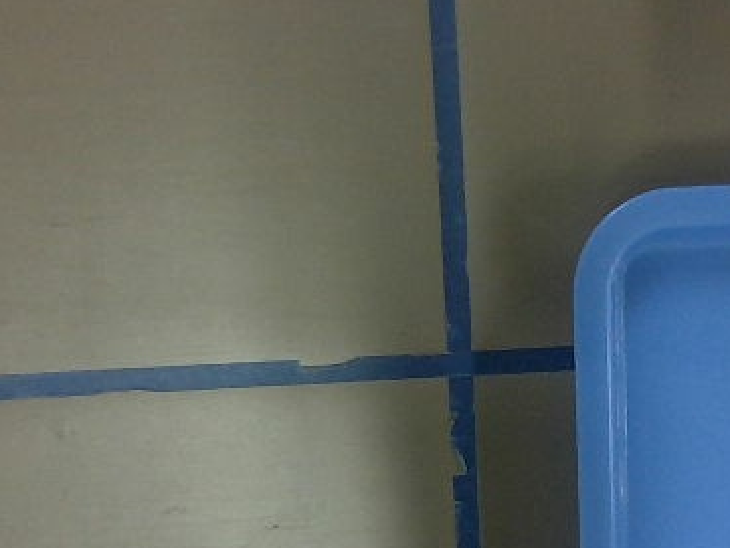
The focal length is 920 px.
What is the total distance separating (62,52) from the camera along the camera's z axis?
1.171 feet

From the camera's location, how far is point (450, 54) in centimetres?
35.1

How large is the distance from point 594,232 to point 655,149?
0.051 metres

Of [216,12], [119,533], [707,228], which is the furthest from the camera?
[119,533]

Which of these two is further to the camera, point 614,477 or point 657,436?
point 657,436

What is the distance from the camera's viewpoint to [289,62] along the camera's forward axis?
13.93 inches

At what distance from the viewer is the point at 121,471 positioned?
374mm

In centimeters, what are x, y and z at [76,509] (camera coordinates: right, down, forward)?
(-11.7, 9.6, 37.7)

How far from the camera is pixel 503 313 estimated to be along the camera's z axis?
361 mm

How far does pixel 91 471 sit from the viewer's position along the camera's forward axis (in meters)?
0.375

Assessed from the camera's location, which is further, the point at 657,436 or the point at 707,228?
the point at 657,436

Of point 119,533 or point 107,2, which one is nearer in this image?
point 107,2

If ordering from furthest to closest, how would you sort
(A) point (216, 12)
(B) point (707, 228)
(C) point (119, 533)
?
(C) point (119, 533), (A) point (216, 12), (B) point (707, 228)

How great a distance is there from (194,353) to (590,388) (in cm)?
15.5

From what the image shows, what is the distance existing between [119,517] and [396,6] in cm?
22.9

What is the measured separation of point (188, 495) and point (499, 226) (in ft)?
0.544

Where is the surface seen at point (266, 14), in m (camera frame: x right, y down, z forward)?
(-0.036, -0.095, 0.352)

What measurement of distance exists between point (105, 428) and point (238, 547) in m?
0.072

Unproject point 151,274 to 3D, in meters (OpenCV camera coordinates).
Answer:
(-0.082, 0.000, 0.365)

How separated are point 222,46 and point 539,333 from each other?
0.162 m

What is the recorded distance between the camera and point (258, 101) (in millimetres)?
356

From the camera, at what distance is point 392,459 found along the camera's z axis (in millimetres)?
369

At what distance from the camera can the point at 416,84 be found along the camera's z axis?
1.158 feet
